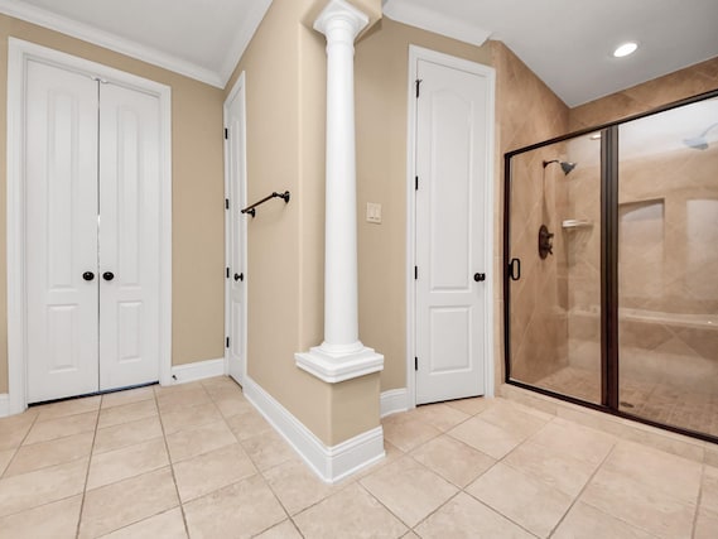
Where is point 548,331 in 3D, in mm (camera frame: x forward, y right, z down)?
(2766, 1697, 553)

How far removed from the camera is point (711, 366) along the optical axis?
2.33 m

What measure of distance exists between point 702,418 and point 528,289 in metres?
1.24

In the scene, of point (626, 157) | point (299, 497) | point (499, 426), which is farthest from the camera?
point (626, 157)

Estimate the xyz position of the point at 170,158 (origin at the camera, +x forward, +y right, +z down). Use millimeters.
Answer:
(2503, -1494, -884)

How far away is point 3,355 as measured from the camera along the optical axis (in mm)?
1989

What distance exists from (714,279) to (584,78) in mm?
1970

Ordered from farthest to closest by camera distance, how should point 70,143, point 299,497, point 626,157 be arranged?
1. point 626,157
2. point 70,143
3. point 299,497

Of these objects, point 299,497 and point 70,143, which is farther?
point 70,143

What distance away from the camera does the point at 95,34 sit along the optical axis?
2.21m

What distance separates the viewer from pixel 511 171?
2348 mm

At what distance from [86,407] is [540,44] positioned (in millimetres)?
4158

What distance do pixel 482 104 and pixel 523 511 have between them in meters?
2.40

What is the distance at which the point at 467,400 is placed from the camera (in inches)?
86.1

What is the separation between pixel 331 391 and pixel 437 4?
7.81 ft

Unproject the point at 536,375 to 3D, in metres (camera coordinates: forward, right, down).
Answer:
(2.57, 1.48, 0.88)

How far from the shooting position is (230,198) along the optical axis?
267 cm

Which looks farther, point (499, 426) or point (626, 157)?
point (626, 157)

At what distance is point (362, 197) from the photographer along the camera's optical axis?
1.86 m

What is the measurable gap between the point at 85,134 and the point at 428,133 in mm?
2418

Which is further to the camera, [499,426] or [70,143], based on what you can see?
[70,143]

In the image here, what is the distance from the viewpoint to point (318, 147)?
5.20 ft

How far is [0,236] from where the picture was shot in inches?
77.4
